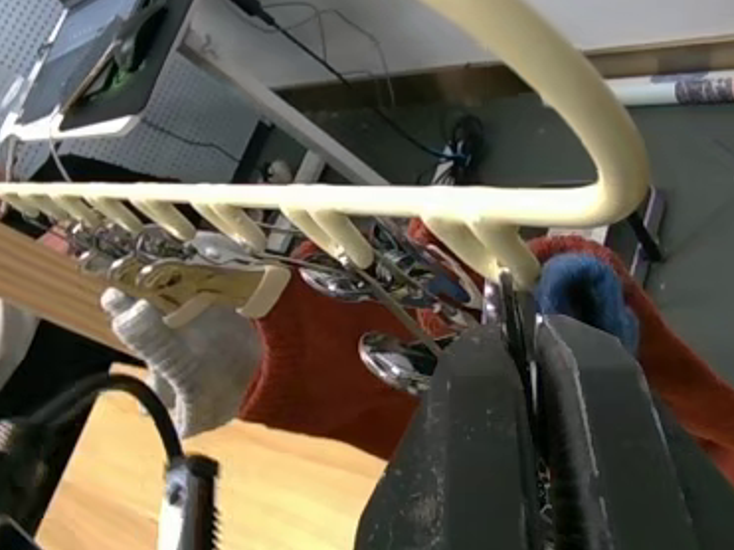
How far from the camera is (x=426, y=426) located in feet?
0.24

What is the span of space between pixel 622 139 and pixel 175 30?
43.60 inches

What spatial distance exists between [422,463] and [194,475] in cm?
16.1

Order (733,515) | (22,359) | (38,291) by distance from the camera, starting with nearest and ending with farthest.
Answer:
(733,515) → (38,291) → (22,359)

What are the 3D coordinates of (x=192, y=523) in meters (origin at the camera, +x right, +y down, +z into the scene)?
(-0.046, 0.066, 0.214)

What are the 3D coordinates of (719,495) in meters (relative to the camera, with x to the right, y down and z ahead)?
(0.030, 0.019, 0.064)

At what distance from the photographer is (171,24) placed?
111.8cm

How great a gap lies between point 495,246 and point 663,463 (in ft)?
0.13

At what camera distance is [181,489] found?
8.60 inches

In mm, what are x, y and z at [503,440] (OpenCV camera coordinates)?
(12, 15, 69)

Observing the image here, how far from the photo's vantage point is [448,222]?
100mm

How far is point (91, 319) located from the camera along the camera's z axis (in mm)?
607

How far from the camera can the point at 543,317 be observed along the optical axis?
3.48 inches

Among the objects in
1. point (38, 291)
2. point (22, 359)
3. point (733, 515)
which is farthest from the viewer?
point (22, 359)

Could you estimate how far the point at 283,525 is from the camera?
49.5 centimetres

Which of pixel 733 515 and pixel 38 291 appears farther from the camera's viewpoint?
pixel 38 291

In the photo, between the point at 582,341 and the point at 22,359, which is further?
the point at 22,359

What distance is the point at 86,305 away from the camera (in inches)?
23.65

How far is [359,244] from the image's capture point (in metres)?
0.12

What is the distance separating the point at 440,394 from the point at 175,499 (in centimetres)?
16.4

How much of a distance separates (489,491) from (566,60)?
4.1 cm
